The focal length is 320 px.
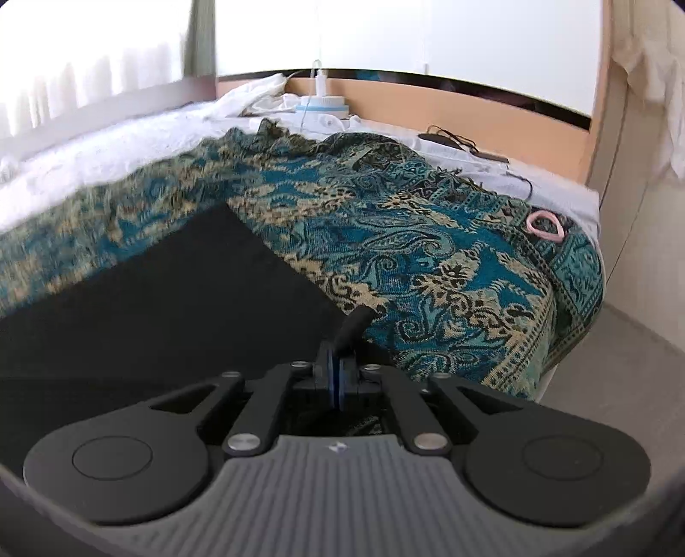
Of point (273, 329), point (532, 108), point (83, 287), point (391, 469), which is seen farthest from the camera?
point (532, 108)

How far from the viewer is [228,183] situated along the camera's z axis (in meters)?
0.35

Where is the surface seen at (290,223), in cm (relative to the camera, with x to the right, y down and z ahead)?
(-4.4, -4.4, 27.4)

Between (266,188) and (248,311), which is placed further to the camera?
(266,188)

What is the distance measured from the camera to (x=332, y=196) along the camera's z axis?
0.32 meters

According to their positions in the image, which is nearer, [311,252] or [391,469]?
[391,469]

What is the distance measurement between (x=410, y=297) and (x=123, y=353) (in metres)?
0.19

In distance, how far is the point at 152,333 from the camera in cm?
17.3

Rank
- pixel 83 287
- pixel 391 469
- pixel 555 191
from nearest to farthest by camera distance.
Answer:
pixel 391 469, pixel 83 287, pixel 555 191

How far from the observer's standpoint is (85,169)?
52.8cm

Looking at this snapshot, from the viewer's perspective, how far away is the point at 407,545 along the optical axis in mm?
32

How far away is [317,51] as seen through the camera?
31.42 inches

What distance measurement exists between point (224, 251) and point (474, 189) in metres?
0.30

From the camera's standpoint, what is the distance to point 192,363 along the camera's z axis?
157mm

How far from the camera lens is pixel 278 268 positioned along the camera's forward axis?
225mm

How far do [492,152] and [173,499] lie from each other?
74.7 cm

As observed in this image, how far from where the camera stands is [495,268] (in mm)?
233

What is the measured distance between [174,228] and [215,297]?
0.406ft

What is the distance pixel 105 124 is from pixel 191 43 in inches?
23.15

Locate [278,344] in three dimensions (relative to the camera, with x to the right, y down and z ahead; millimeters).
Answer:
(-34, 38, 169)

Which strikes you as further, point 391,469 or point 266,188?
point 266,188

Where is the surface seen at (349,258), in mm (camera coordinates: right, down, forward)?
(7, -12, 237)

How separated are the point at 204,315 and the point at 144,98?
1.59 m
